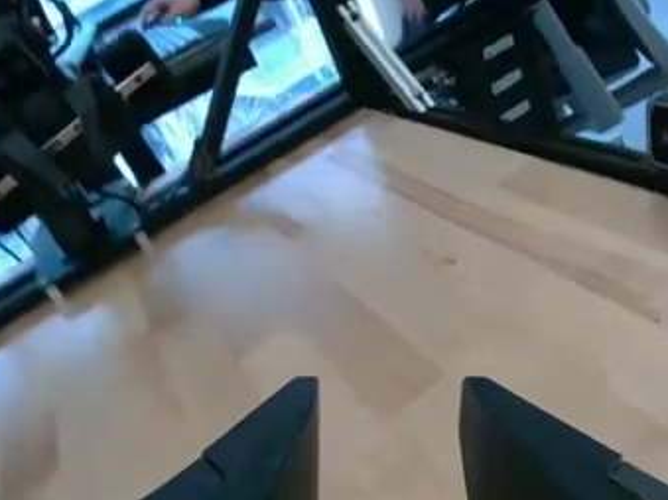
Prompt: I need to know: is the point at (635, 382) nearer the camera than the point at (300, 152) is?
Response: Yes

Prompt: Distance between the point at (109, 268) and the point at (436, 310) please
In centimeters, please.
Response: I get 40.8 centimetres.

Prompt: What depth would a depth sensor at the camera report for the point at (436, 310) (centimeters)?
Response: Maybe 40.5 centimetres.

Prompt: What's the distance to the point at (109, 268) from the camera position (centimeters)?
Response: The point at (109, 268) sits about 67.6 centimetres away.

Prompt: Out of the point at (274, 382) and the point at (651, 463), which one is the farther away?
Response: It's the point at (274, 382).

